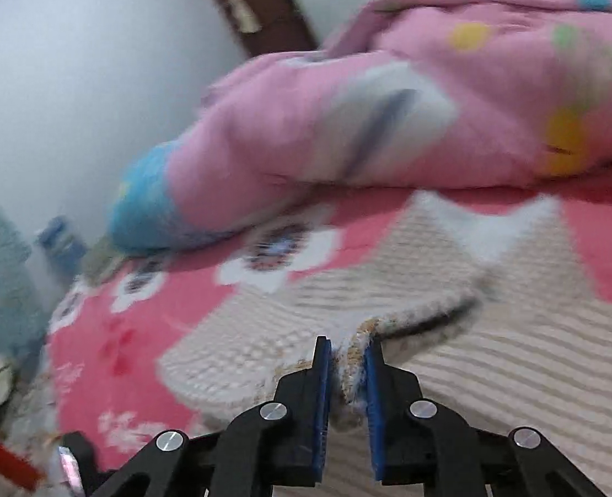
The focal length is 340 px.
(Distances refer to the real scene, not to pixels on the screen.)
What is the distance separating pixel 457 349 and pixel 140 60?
8.452ft

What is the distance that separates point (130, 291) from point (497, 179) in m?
0.76

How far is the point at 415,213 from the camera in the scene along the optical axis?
1.181 ft

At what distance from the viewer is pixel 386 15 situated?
1.704ft

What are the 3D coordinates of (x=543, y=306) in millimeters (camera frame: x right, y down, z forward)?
(200, 48, 234)

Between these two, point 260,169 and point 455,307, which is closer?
point 455,307

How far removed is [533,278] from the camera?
25.6cm

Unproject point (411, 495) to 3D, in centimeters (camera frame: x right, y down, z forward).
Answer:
(6.3, 16.0, 16.9)

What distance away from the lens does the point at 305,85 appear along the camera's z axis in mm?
470

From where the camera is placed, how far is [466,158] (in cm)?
40.0

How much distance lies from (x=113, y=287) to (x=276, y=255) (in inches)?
21.75

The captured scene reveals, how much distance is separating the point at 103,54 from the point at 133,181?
6.113 ft

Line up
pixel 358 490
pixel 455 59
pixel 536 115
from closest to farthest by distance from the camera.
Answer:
pixel 358 490, pixel 536 115, pixel 455 59

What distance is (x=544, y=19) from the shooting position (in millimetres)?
257

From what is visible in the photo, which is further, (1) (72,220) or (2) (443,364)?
(1) (72,220)

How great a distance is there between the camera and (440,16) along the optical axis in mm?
383

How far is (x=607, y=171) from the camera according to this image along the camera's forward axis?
0.30 metres

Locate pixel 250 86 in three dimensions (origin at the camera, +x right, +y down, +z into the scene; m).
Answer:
(-0.097, -0.266, 0.511)

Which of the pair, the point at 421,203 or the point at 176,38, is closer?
the point at 421,203

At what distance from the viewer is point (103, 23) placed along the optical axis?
168.2 cm

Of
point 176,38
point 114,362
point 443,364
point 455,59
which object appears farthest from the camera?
point 176,38

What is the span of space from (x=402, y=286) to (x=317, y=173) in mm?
275

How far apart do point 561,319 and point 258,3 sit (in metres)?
2.82
